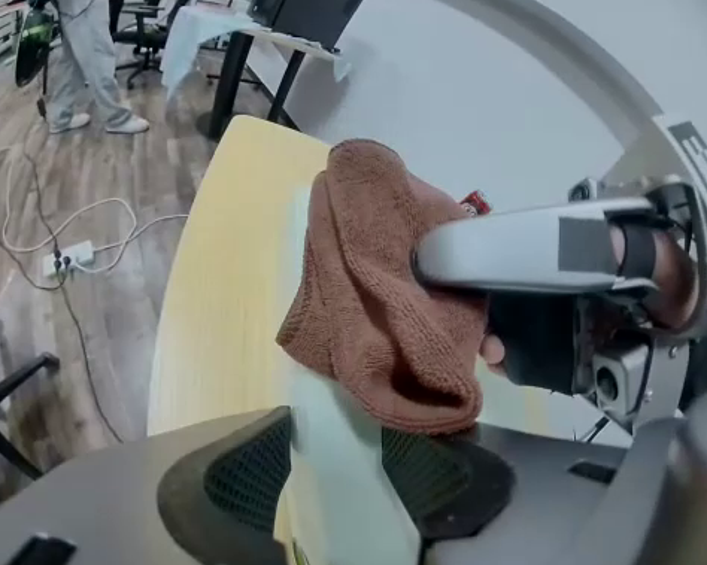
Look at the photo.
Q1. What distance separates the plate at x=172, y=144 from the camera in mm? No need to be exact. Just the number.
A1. Plate not found

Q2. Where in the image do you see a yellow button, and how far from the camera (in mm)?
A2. Not visible

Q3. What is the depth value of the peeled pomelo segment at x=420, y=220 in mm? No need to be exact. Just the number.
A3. No peeled pomelo segment in view

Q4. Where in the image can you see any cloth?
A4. x=372, y=289

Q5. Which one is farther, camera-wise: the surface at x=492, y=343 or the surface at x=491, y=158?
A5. surface at x=491, y=158

